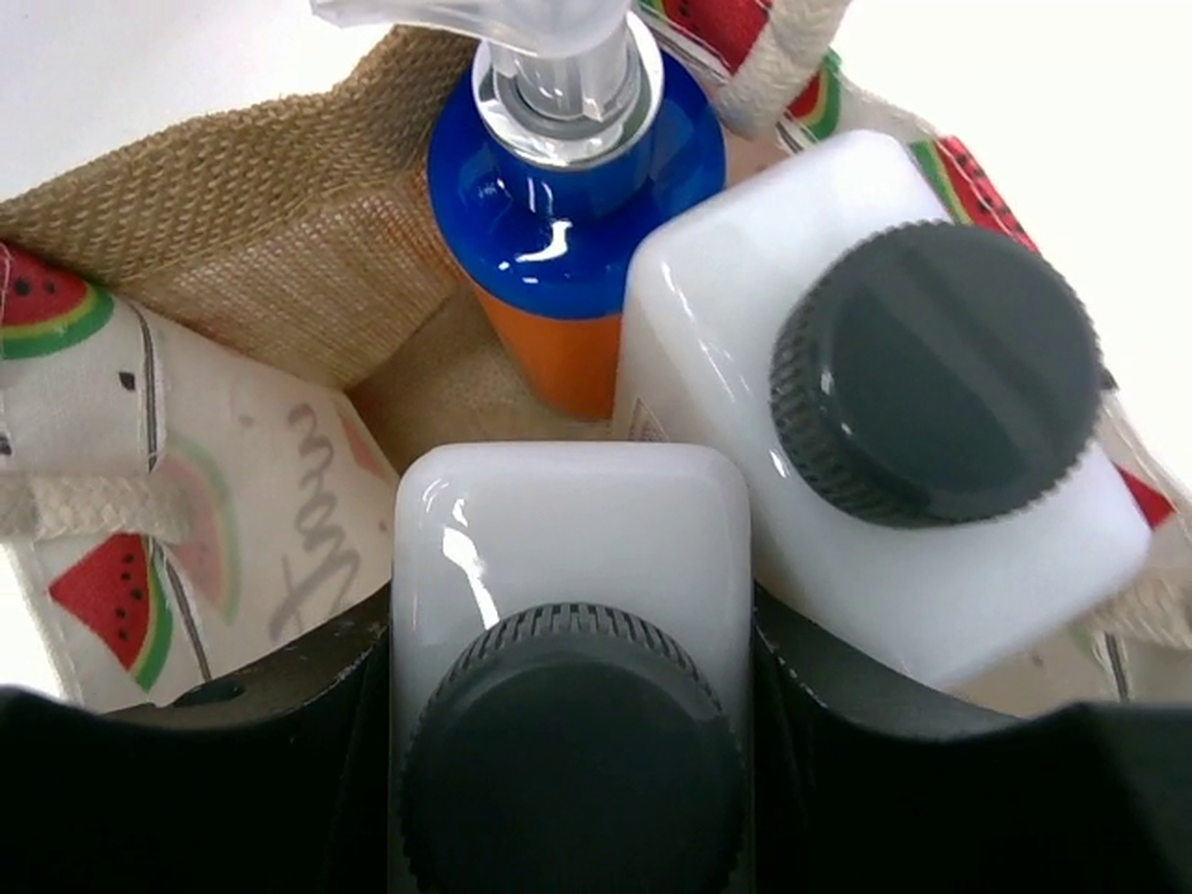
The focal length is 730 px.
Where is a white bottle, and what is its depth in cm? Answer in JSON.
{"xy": [904, 399], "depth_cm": 7.9}
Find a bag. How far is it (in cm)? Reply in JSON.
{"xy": [270, 224], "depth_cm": 13.7}
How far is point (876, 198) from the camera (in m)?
0.10
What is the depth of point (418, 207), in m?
0.15
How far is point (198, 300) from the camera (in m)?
0.15
